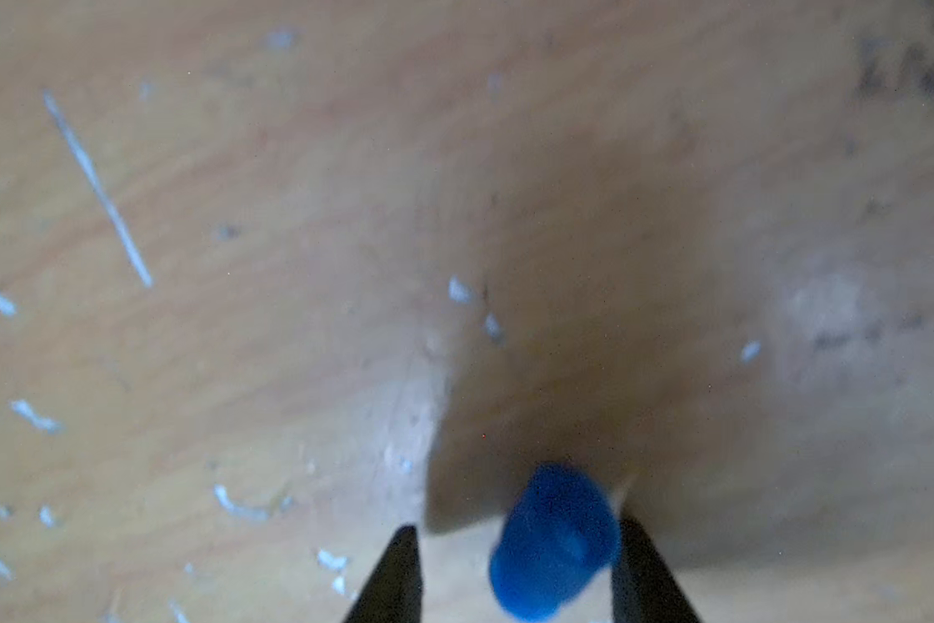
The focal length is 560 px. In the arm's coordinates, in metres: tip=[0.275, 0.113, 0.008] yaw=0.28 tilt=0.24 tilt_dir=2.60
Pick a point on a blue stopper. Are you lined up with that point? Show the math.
Blue stopper: pixel (550, 542)
Where the gripper would land: (507, 555)
Gap right in the image ~ 0.008 m
Gap up in the image ~ 0.016 m
Image right, in the arm's axes = (cos(yaw), sin(yaw)) = (cos(0.28), sin(0.28)) = (0.961, 0.276)
Image up, in the arm's axes = (-sin(yaw), cos(yaw)) = (-0.276, 0.961)
Move = gap right * image right + gap up * image up = 0.008 * (0.961, 0.276) + 0.016 * (-0.276, 0.961) = (0.003, 0.018) m
New position = tip + move = (0.275, 0.113) + (0.003, 0.018) = (0.278, 0.131) m
Distance to move = sqrt(0.003**2 + 0.018**2) = 0.018 m
Lined up (within 0.02 m)? 0.018 < 0.02, so yes
